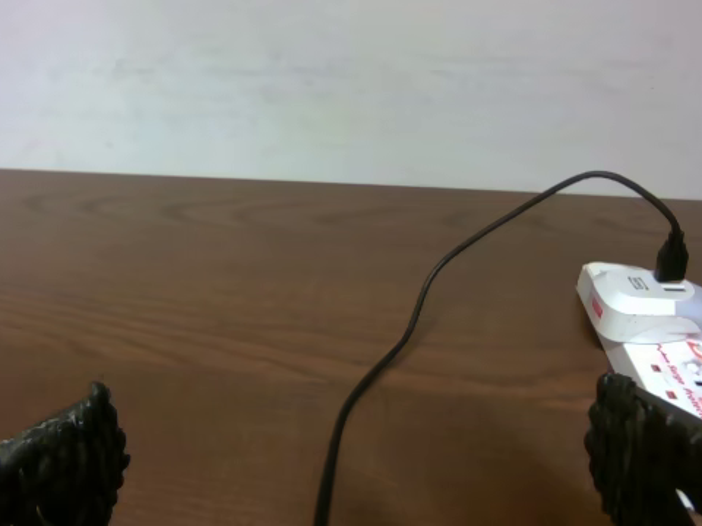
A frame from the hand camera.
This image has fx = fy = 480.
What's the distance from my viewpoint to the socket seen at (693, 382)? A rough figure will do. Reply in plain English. It's about 29 cm away.
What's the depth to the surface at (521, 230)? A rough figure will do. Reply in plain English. I'd say 51 cm.
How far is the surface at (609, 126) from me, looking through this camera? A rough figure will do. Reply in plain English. About 55 cm.
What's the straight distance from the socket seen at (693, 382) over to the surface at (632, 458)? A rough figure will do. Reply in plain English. I get 26 cm.
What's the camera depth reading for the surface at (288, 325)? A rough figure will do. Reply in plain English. It's roughly 38 cm from the lens.
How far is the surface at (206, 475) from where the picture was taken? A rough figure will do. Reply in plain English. Looks like 27 cm.
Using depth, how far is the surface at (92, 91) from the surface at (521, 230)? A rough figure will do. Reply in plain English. Roughly 57 cm in a straight line.
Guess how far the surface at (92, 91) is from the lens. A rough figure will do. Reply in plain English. Somewhere near 62 cm.
